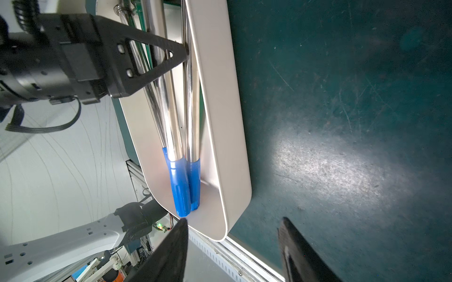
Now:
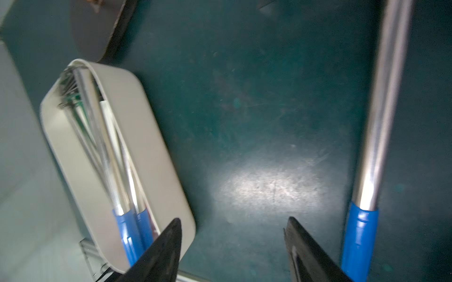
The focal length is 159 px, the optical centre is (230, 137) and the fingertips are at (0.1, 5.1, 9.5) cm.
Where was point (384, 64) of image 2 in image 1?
out of view
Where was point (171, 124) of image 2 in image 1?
[256, 61]
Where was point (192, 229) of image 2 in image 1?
[248, 198]
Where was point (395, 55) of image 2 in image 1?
out of view
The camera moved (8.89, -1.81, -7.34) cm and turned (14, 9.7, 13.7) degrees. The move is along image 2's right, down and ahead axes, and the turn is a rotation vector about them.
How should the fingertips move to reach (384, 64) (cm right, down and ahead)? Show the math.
Same point in image 1: out of view, so can't triangulate
Depth ≈ 14.6 cm
Right of the camera ≈ 14.2 cm
Down from the camera ≈ -6.3 cm
Offset = (right, down, depth) − fingertips = (14.2, -6.3, 14.6) − (0.1, 5.1, 9.5) = (14.1, -11.4, 5.1) cm
If I closed now, would that point be between the fingertips? no
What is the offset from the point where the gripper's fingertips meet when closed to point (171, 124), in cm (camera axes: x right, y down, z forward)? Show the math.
Same point in image 1: (256, 61)
Lens distortion: small
Without the rotation = (256, 61) rotated by (-14, -9.7, -13.7) degrees = (215, 104)
Parallax in x = 215 − 171 = 44 px
Pixels from centre = 215 − 230 = -15 px
Depth = (focal length × move right − pixels from centre × move ahead) / parallax = (159 × 8.89 − (-15) × (-7.34)) / 44 = (1413.51 − 110.1) / 44 = 1303.41 / 44 = 29.6 cm
Right of the camera ≈ -10.8 cm
Down from the camera ≈ -2.3 cm
Offset = (right, down, depth) − fingertips = (-10.8, -2.3, 29.6) − (0.1, 5.1, 9.5) = (-10.9, -7.4, 20.1) cm
If I closed now, would that point be between the fingertips? no
